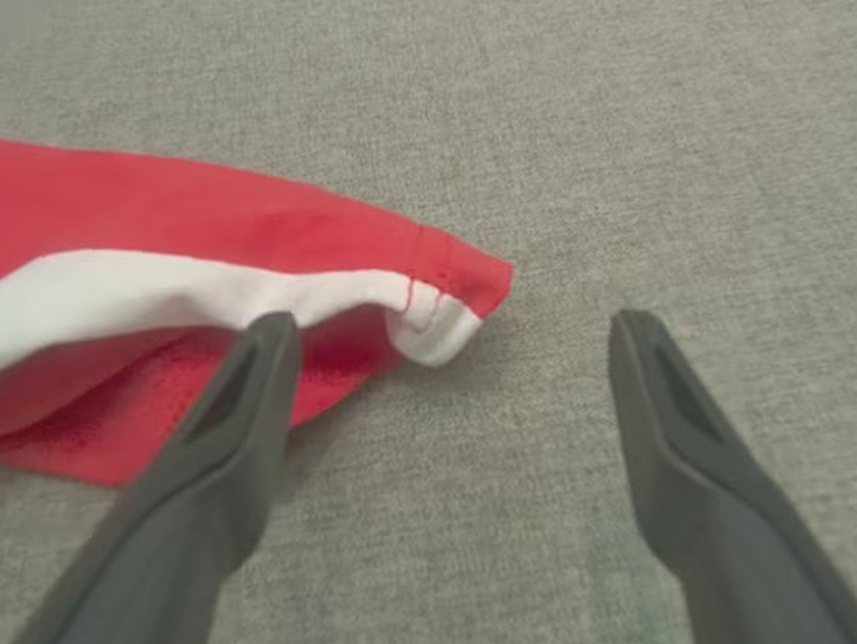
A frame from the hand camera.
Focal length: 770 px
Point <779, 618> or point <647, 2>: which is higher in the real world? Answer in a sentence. It's point <779, 618>.
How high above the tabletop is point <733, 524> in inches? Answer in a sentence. Its height is 1.8 in.
